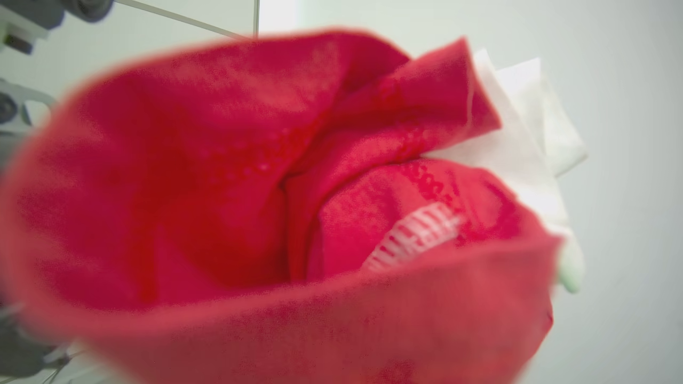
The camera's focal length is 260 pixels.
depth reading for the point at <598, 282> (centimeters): 44
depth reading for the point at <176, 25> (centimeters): 65
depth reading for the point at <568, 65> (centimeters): 42
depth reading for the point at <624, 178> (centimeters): 40
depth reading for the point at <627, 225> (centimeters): 40
